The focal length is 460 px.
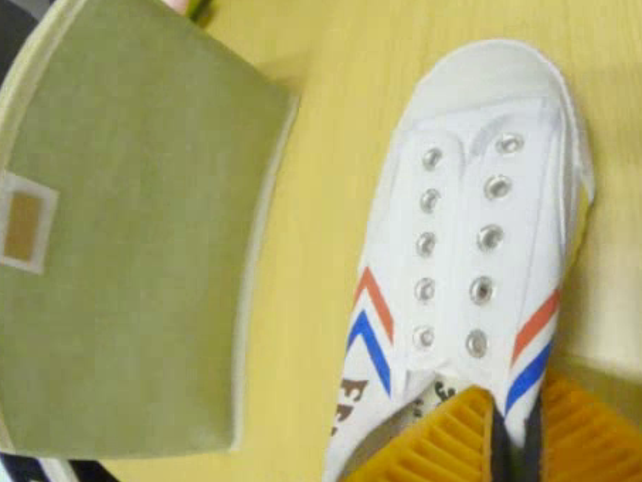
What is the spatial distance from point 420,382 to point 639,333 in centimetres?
8.2

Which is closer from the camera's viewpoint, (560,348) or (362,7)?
(560,348)

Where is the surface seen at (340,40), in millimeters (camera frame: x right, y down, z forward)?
(4, -161, 301)

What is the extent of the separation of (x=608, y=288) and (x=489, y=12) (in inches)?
7.60

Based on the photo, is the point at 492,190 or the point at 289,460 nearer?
the point at 492,190

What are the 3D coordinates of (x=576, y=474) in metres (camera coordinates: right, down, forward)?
(0.049, 0.063, 0.079)

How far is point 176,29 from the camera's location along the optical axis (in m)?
0.224

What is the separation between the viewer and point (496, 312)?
0.430ft

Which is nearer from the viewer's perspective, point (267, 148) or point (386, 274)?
point (386, 274)

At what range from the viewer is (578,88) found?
0.171m

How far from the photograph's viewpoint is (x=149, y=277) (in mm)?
241

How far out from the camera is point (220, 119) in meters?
0.263

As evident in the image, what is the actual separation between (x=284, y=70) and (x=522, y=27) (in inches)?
7.51

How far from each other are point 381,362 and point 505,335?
0.168 ft

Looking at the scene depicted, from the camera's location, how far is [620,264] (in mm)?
142

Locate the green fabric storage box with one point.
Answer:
(114, 244)

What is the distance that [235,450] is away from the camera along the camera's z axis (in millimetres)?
284

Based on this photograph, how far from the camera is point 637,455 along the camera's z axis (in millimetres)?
77
